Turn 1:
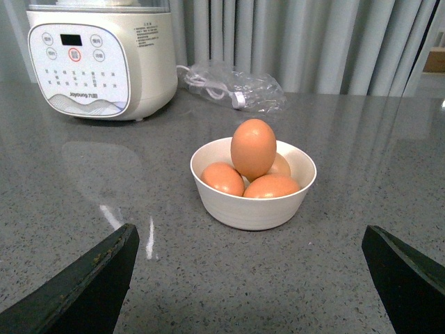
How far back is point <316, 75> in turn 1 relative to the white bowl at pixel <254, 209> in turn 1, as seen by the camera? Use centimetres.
Approximately 45.4 centimetres

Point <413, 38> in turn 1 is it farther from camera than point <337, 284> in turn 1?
Yep

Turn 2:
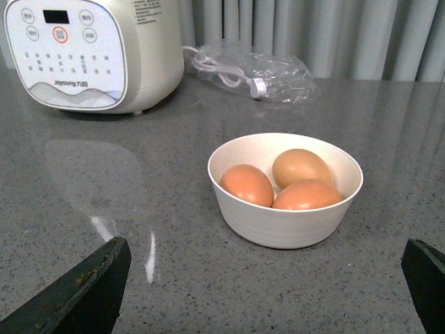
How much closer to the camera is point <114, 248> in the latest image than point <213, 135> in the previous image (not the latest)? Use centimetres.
34.9 centimetres

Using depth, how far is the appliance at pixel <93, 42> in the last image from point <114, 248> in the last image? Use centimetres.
Approximately 37.3 centimetres

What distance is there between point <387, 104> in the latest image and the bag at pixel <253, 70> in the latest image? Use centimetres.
Approximately 22.5 centimetres

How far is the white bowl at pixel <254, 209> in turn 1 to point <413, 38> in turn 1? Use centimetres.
Approximately 62.5 centimetres

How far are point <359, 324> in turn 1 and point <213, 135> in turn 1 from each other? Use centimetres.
Approximately 32.1 centimetres

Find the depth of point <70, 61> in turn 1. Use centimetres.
Approximately 39.8 centimetres

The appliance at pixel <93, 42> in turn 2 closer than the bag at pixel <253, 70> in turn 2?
Yep

